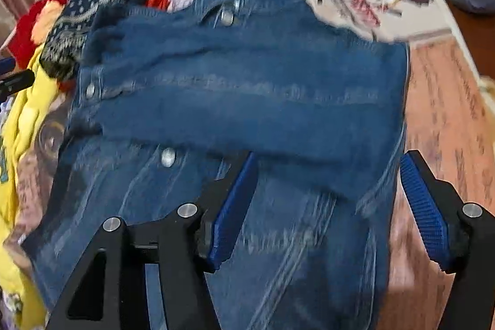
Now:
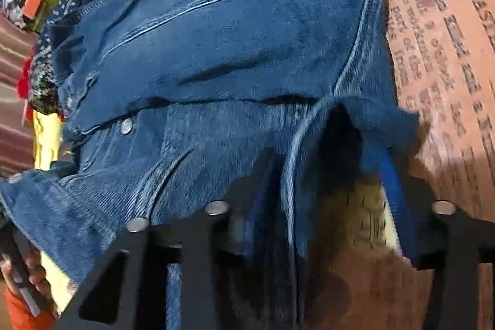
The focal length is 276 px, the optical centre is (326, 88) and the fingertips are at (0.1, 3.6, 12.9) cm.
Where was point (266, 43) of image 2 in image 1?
[323, 152]
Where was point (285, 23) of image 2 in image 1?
[340, 144]
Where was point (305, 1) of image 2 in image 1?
[356, 134]
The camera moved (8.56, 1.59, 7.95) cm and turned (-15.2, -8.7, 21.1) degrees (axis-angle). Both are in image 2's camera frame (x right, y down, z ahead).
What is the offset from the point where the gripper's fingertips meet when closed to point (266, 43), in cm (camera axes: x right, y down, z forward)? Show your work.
Match in image 1: (323, 152)
Lens distortion: small
Corrected for the turn = (323, 152) rotated by (15.2, 8.7, -21.1) degrees = (374, 69)
Disparity in x = 374 - 266 = 108 px
Pixels from centre = 374 - 326 = 48 px
Depth = (focal length * move right - pixels from centre * move ahead) / disparity = (276 * 8.56 - 48 * 7.95) / 108 = (2362.56 - 381.6) / 108 = 1980.96 / 108 = 18.3 cm
Right of the camera: about -4.1 cm
Down from the camera: about -3.1 cm
From the fingertips = (right, down, depth) - fingertips = (-4.1, -3.1, 18.3) - (0.1, 3.6, 12.9) = (-4.2, -6.7, 5.4) cm
Between the fingers? no
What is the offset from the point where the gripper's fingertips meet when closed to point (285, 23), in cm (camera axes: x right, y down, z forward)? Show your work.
Match in image 1: (340, 144)
Lens distortion: small
Corrected for the turn = (340, 144) rotated by (15.2, 8.7, -21.1) degrees = (388, 55)
Disparity in x = 388 - 285 = 103 px
Pixels from centre = 388 - 326 = 62 px
Depth = (focal length * move right - pixels from centre * move ahead) / disparity = (276 * 8.56 - 62 * 7.95) / 103 = (2362.56 - 492.9) / 103 = 1869.66 / 103 = 18.2 cm
Right of the camera = (x - centre x) * depth / focal length = (285 - 326) * 18.2 / 276 = -2.7 cm
Down from the camera = (y - centre y) * depth / focal length = (23 - 88) * 18.2 / 276 = -4.3 cm
From the fingertips = (right, down, depth) - fingertips = (-2.7, -4.3, 18.2) - (0.1, 3.6, 12.9) = (-2.8, -7.9, 5.3) cm
Between the fingers? no
